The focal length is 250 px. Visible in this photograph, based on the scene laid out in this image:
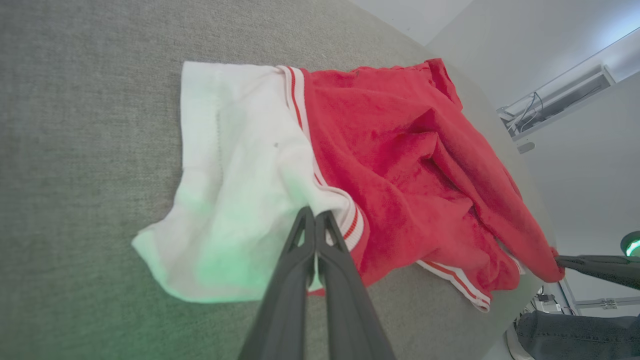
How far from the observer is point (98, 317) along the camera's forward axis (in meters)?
0.08

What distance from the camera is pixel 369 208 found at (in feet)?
0.47

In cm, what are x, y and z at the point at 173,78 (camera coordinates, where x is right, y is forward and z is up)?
(-7.3, 12.4, 4.8)

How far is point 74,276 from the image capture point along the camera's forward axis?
0.269ft

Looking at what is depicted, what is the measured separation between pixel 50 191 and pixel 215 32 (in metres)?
0.12

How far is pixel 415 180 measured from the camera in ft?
0.70

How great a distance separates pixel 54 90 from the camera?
9.8 centimetres

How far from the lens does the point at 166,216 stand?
0.10m

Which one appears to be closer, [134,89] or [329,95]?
[134,89]

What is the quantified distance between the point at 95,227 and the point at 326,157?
11.2 centimetres

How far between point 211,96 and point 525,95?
5.593ft

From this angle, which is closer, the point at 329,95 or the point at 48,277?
the point at 48,277

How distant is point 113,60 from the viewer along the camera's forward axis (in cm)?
11.4

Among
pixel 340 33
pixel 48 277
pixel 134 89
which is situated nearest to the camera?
pixel 48 277

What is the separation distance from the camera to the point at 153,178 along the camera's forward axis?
10.4 cm

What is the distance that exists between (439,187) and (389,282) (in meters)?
0.11

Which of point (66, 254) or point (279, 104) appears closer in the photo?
point (66, 254)

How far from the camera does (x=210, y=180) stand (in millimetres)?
114

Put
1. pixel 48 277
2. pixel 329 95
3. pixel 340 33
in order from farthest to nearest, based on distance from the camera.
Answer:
pixel 340 33
pixel 329 95
pixel 48 277

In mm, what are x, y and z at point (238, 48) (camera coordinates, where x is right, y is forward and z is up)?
(-50, 154, 78)

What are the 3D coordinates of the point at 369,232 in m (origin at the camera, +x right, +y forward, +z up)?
(0.030, 0.142, -0.035)

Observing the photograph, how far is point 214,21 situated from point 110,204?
123mm

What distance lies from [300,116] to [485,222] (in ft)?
0.77
